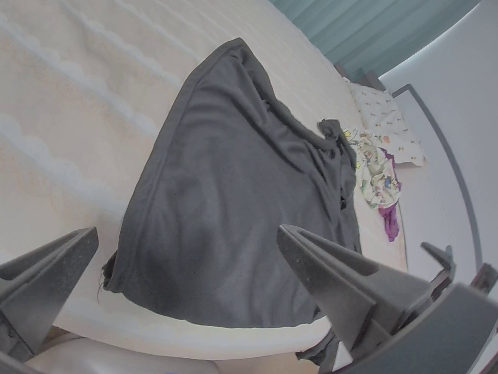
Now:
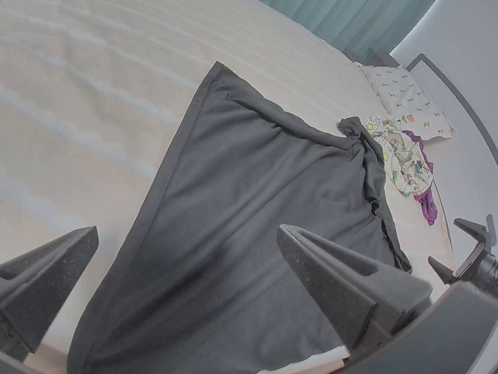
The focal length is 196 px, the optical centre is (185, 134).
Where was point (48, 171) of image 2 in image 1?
[19, 92]
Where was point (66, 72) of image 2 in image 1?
[60, 6]
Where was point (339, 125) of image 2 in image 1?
[319, 125]
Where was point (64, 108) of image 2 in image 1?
[50, 36]
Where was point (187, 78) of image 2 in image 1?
[181, 40]
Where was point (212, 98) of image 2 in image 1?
[203, 63]
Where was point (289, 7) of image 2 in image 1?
[292, 11]
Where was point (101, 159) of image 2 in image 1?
[78, 90]
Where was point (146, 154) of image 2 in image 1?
[126, 96]
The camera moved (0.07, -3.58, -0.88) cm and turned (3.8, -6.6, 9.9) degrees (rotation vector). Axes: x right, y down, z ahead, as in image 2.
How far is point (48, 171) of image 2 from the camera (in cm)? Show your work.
Match in image 1: (19, 92)
Lens distortion: too large to triangulate
Depth by eye ~ 15.3 cm
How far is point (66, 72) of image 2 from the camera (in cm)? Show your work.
Match in image 1: (60, 6)
Lens distortion: too large to triangulate
Depth by eye ~ 22.0 cm
